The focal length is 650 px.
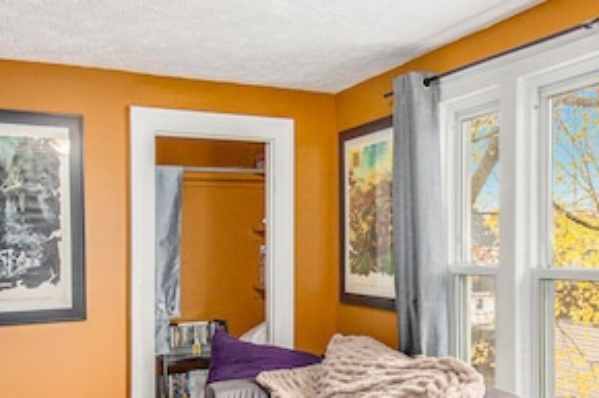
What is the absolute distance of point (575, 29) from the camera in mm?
2421

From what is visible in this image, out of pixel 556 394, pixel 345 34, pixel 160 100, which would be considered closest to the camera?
pixel 556 394

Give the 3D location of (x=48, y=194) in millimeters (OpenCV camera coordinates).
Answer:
(-1295, -14, 3433)

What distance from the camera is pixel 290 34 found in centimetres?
306

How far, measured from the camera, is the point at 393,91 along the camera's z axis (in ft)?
11.2

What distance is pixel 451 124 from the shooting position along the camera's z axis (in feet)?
10.7

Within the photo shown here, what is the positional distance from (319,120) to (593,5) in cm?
204

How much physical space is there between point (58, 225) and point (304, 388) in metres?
1.53

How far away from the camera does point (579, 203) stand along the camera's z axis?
8.33ft

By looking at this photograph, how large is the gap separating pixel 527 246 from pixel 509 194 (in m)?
0.23

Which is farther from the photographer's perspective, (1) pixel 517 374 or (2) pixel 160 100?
(2) pixel 160 100

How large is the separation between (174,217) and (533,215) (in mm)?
2648

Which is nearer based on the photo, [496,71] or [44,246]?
[496,71]

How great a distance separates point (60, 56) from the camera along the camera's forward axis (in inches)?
134

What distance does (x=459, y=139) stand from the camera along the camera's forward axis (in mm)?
3249

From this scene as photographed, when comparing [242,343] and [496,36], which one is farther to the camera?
[242,343]

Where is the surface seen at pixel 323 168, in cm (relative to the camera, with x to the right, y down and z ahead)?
(16, -19, 418)

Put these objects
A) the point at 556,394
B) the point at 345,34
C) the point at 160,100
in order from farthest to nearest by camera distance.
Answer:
1. the point at 160,100
2. the point at 345,34
3. the point at 556,394

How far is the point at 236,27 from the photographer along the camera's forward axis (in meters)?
2.98

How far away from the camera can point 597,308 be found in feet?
7.95

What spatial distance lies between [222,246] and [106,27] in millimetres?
2280

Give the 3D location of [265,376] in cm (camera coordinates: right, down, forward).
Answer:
(-16, 87, 314)

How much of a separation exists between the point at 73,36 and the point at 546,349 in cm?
251
